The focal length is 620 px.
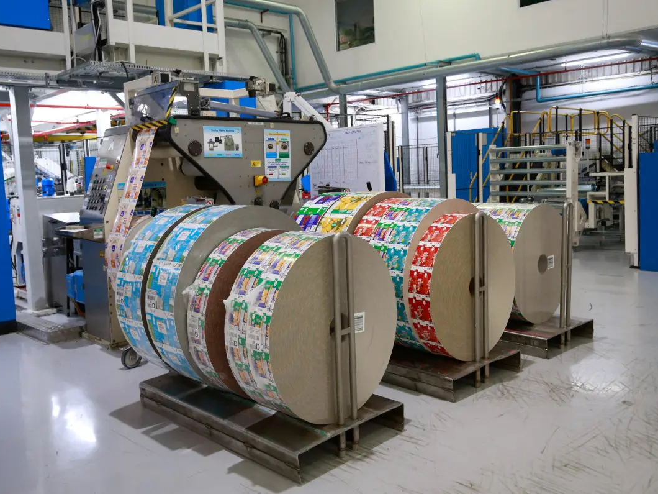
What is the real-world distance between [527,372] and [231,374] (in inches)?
85.3

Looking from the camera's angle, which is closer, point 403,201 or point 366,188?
point 403,201

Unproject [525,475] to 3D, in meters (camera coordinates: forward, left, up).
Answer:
(2.81, -0.90, -1.05)

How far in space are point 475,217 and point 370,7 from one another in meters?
9.14

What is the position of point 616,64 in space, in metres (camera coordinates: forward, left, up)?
(12.80, -6.03, 3.83)

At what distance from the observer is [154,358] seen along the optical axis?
3.58 meters

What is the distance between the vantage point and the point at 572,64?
13811 millimetres

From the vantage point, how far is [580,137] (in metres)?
10.7

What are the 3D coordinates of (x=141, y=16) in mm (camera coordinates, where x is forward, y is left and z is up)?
(10991, 3320, 4074)

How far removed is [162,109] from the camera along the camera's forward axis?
17.0 ft

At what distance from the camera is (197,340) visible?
3129mm

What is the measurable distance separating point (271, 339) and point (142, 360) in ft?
8.28

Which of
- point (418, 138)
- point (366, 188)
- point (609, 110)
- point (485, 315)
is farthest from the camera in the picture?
point (418, 138)

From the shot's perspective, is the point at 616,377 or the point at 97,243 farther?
the point at 97,243

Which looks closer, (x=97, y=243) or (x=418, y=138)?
(x=97, y=243)

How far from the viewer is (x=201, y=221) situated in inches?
134

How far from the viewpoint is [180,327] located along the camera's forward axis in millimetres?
3166

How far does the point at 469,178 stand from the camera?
13.2m

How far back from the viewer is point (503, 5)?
9.85 meters

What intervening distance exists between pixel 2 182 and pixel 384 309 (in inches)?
172

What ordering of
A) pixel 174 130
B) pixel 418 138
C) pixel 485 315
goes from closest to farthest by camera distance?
pixel 485 315 < pixel 174 130 < pixel 418 138

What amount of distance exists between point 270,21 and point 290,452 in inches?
464

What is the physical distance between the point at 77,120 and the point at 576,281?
11.6 meters
